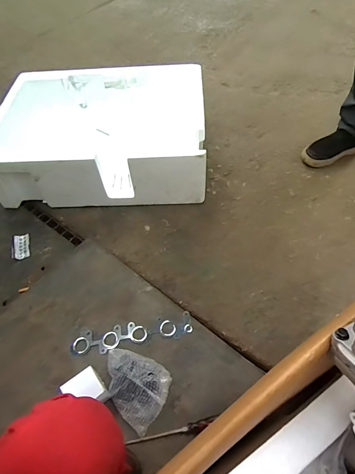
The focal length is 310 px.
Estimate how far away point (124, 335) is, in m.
0.813
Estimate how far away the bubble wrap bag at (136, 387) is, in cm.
71.3
